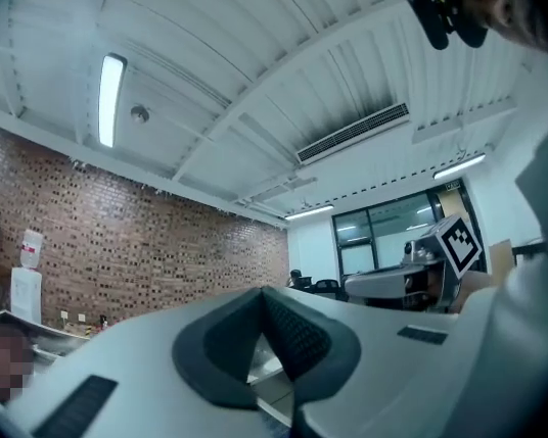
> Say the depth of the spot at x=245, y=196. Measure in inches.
135.9
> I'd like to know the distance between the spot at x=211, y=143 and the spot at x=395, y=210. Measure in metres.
4.904
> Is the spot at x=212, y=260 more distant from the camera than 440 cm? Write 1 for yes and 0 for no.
0
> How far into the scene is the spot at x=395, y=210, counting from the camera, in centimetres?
387.2
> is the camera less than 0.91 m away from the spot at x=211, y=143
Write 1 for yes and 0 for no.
0
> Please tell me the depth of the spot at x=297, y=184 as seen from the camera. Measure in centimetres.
331.1
